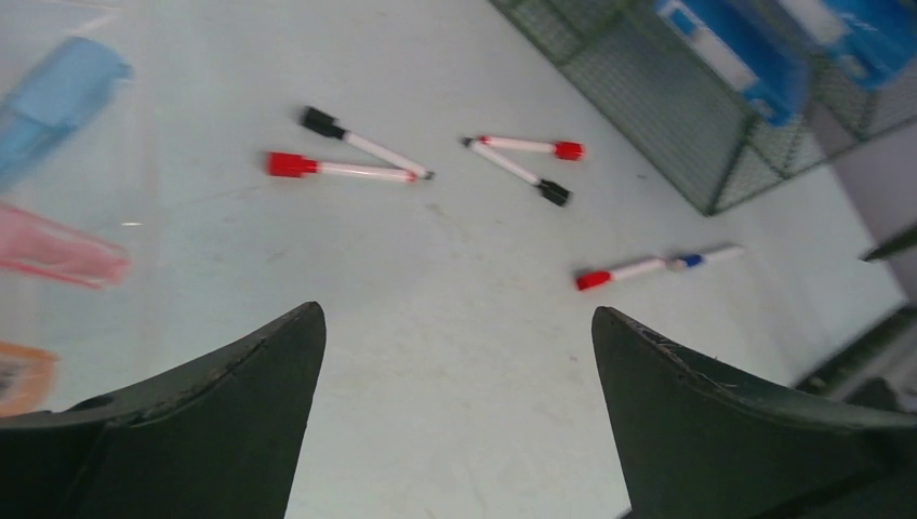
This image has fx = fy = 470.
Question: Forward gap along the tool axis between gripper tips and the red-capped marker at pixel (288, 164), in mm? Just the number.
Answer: 172

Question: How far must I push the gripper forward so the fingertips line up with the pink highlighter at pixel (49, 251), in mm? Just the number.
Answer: 40

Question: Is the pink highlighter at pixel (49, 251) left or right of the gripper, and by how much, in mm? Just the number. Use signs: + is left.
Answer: 164

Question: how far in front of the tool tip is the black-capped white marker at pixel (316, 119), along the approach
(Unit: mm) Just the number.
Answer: 211

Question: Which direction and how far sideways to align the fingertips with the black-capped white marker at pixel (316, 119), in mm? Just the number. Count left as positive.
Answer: 102

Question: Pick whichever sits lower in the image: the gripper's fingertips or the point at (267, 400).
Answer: the point at (267, 400)

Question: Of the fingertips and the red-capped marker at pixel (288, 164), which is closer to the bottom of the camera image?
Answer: the fingertips

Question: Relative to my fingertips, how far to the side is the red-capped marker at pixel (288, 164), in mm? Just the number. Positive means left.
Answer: 116

